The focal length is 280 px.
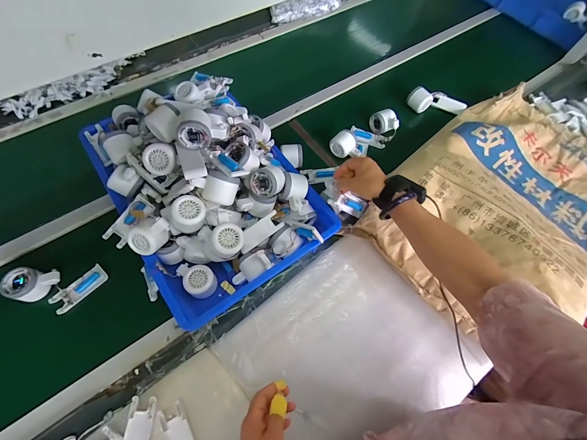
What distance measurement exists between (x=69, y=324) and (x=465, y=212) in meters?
0.899

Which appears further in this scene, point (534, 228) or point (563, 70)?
point (563, 70)

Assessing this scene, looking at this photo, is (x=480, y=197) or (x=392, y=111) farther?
(x=392, y=111)

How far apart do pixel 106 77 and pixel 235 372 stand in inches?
34.62

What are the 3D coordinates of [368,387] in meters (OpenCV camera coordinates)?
(0.142, 0.319, 0.529)

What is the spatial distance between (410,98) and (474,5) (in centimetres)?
72.2

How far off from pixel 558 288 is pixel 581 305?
0.047 meters

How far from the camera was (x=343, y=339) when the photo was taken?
1.860ft

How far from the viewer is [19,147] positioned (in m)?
0.726

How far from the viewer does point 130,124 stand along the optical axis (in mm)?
646

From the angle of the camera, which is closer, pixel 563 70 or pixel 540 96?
pixel 540 96

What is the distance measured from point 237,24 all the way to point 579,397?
1.147 metres

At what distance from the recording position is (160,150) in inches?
19.92

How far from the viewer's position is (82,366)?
0.608 m

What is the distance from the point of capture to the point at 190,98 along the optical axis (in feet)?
2.072

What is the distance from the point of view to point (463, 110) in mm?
808

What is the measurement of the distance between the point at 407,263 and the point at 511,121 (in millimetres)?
623

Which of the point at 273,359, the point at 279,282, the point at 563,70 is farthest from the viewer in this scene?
the point at 563,70

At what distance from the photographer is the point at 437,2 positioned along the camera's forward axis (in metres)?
1.245

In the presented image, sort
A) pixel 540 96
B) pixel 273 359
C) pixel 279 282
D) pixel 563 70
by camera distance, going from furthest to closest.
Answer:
pixel 563 70, pixel 540 96, pixel 279 282, pixel 273 359

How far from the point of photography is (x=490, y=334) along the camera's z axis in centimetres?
33.1

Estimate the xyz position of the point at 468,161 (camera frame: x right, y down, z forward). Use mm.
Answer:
(412, -137, 656)

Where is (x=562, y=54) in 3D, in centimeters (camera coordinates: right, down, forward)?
(92.4, -56.8, 95.6)
